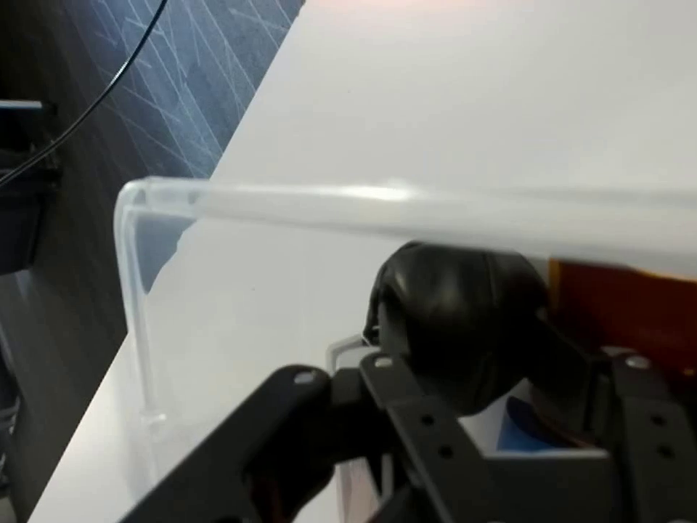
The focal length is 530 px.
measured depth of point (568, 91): 15.6 centimeters
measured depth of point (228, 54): 151.2 centimeters
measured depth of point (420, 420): 9.5 centimeters
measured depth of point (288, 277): 28.0 centimeters
